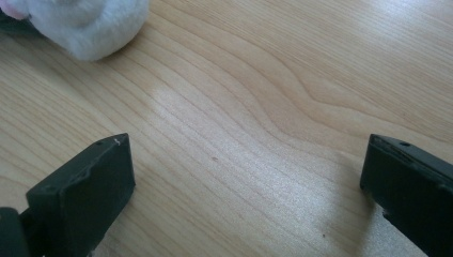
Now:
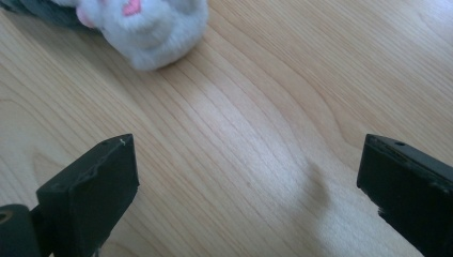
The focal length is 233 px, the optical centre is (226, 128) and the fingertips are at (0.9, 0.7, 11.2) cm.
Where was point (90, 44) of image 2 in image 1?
[30, 48]
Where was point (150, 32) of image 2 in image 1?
[76, 2]
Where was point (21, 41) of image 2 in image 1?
out of view
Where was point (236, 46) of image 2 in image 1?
[186, 28]
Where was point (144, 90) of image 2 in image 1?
[92, 83]
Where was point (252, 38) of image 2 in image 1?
[202, 19]
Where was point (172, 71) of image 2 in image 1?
[121, 61]
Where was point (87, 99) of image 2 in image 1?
[26, 101]
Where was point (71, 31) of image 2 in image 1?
[8, 39]
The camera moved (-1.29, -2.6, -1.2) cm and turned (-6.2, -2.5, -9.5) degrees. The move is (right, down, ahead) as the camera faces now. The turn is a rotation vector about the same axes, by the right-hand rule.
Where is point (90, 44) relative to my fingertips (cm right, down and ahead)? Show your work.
In image 1: (30, 48)
Lens distortion: small
With the camera's turn undone = (30, 48) rotated by (6.2, 2.5, 9.5) degrees = (55, -10)
Parallax in y = -10 - 44 = -54 px
Pixels from centre = -10 - 128 = -138 px
Depth = (focal length * move down - pixels from centre * move ahead) / parallax = (233 * (-2.6) - (-138) * (-1.2)) / (-54) = (-605.8 - 165.6) / (-54) = -771.4 / (-54) = 14.3 cm
Right of the camera = (x - centre x) * depth / focal length = (90 - 226) * 14.3 / 233 = -8.3 cm
Down from the camera = (y - centre y) * depth / focal length = (44 - 128) * 14.3 / 233 = -5.2 cm
Offset = (right, down, depth) - fingertips = (-8.3, -5.2, 14.3) - (0.9, 0.7, 11.2) = (-9.2, -5.9, 3.1) cm
Would closing now pinch that exact spot? no
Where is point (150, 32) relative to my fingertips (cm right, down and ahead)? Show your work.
In image 1: (76, 2)
Lens distortion: small
With the camera's turn undone = (76, 2) rotated by (6.2, 2.5, 9.5) degrees = (105, -53)
Parallax in y = -53 - 32 = -85 px
Pixels from centre = -53 - 128 = -181 px
Depth = (focal length * move down - pixels from centre * move ahead) / parallax = (233 * (-2.6) - (-181) * (-1.2)) / (-85) = (-605.8 - 217.2) / (-85) = -823 / (-85) = 9.7 cm
Right of the camera = (x - centre x) * depth / focal length = (150 - 226) * 9.7 / 233 = -3.2 cm
Down from the camera = (y - centre y) * depth / focal length = (32 - 128) * 9.7 / 233 = -4.0 cm
Offset = (right, down, depth) - fingertips = (-3.2, -4.0, 9.7) - (0.9, 0.7, 11.2) = (-4.1, -4.7, -1.5) cm
Would closing now pinch that exact spot? no
